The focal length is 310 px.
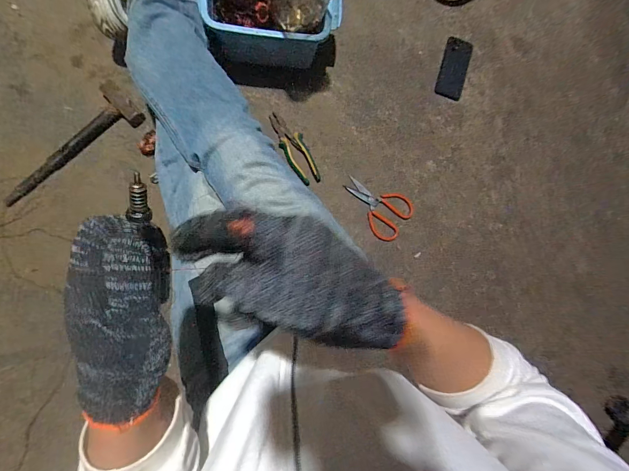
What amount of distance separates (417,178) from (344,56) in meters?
0.35

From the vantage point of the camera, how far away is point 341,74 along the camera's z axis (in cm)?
77.6

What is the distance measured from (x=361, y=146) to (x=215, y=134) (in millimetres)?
399

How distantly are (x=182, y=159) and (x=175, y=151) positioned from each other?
23 millimetres

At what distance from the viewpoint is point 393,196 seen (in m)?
0.80

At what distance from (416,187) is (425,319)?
54.7 centimetres

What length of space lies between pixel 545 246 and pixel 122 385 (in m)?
0.96

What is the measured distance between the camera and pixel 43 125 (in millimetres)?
711

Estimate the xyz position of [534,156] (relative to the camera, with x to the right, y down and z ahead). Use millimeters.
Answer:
(563, -203, 788)

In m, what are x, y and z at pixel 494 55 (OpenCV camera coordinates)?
(0.443, -0.445, 0.759)

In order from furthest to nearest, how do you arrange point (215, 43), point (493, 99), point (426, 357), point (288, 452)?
point (493, 99) > point (215, 43) > point (426, 357) > point (288, 452)

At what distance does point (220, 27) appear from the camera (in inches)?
24.55

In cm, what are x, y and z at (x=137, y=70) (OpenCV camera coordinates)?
(-33.6, -31.5, 59.0)

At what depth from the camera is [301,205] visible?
49.2cm

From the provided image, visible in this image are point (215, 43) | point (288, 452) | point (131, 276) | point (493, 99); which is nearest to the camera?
point (131, 276)

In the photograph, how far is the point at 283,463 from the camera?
23.5cm

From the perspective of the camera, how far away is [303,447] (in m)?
0.25

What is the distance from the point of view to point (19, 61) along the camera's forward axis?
2.309 ft

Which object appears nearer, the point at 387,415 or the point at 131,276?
the point at 131,276

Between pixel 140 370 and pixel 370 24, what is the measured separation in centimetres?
87.3

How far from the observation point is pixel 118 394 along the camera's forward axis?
0.19 m

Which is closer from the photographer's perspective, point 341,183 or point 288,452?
point 288,452

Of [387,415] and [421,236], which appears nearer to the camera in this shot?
[387,415]
